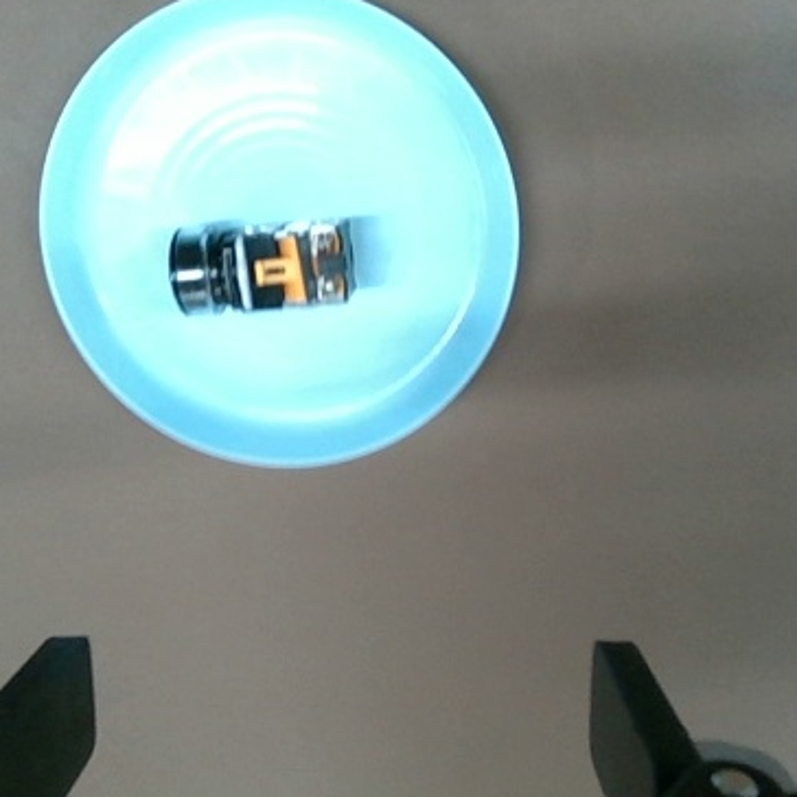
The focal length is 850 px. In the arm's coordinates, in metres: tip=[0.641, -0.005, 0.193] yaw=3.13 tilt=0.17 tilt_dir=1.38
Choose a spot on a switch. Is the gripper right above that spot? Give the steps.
Switch: pixel (259, 268)
Spot straight below the gripper: (383, 395)
Error right in the image ≈ -0.043 m
Error up in the image ≈ 0.060 m
Image right, in the arm's axes = (cos(yaw), sin(yaw)) = (cos(3.13), sin(3.13)) = (-1.000, 0.012)
Image up, in the arm's axes = (-sin(yaw), cos(yaw)) = (-0.012, -1.000)
Move = error right × image right + error up × image up = -0.043 × (-1.000, 0.012) + 0.060 × (-0.012, -1.000) = (0.042, -0.061) m
Target = tip + move = (0.641, -0.005) + (0.042, -0.061) = (0.683, -0.066) m
Length of the move = √(0.042² + (-0.061)²) = 0.074 m
Lined up (within 0.02 m)? 0.074 ≥ 0.02, so no
